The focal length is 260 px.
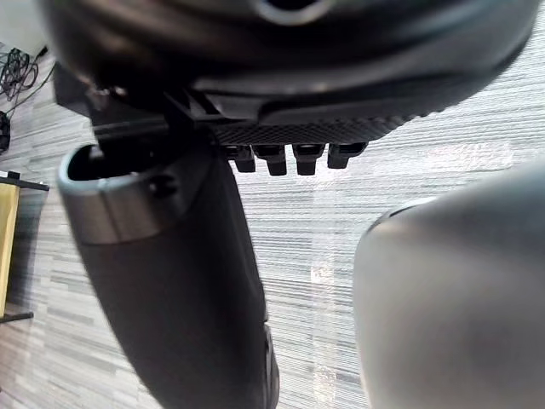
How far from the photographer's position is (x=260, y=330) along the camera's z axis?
0.078 meters

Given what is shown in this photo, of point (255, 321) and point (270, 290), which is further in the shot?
point (270, 290)

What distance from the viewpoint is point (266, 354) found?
3.34 inches

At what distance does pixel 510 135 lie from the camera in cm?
54.2

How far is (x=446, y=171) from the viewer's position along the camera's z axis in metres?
0.581

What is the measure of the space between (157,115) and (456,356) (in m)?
0.239

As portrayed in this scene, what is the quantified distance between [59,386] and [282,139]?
1375 mm

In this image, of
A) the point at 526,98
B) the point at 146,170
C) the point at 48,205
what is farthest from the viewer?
the point at 48,205

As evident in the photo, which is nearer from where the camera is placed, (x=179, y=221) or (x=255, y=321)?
(x=179, y=221)

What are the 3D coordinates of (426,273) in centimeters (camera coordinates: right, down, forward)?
(12.2, 5.5, 21.3)

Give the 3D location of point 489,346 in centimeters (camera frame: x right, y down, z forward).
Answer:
(14.4, 9.6, 17.4)

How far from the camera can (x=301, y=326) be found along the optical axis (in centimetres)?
65.8

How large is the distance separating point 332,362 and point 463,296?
1.732 feet

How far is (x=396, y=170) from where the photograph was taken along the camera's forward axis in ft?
2.029

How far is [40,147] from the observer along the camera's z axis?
4.167 ft

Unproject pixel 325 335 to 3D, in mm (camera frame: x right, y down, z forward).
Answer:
(116, 317, 633)

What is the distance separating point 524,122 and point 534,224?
1.721 ft

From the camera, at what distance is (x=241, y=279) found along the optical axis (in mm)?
69

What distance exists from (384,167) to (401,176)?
4.5 centimetres

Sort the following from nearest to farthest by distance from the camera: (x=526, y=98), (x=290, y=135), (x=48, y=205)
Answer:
(x=290, y=135) → (x=526, y=98) → (x=48, y=205)

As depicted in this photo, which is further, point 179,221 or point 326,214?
point 326,214

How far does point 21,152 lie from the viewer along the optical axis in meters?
1.331

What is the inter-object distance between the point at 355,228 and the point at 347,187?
10.9 cm
